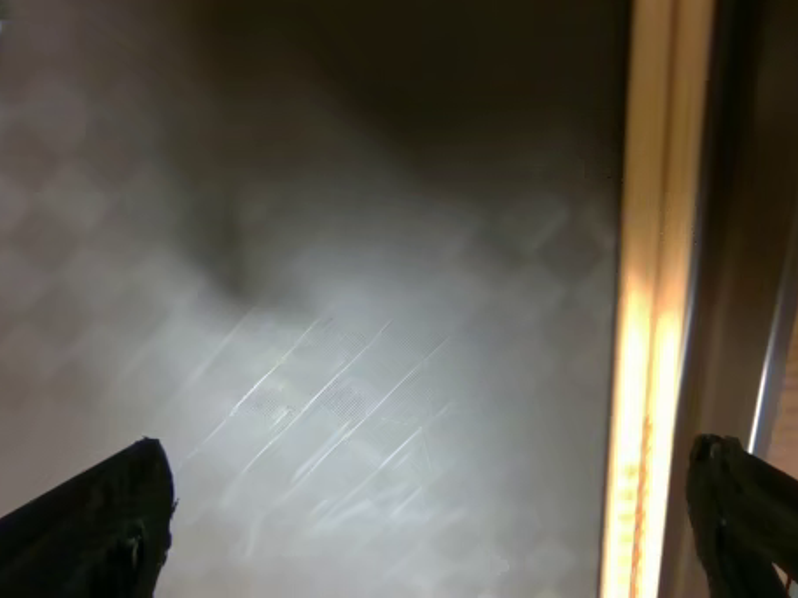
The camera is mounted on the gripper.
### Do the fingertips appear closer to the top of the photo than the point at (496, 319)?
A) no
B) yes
A

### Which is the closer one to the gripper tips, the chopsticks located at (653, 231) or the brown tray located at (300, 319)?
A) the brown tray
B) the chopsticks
A

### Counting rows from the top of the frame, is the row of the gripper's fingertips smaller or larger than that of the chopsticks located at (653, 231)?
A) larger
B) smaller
A

